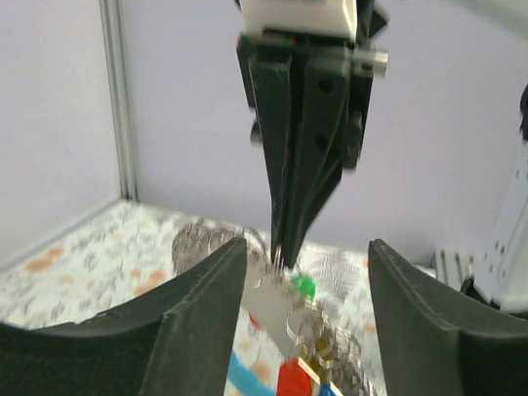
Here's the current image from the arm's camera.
- Is the red key at (294,394) within a radius of 8 in around the gripper fingertips?
- Yes
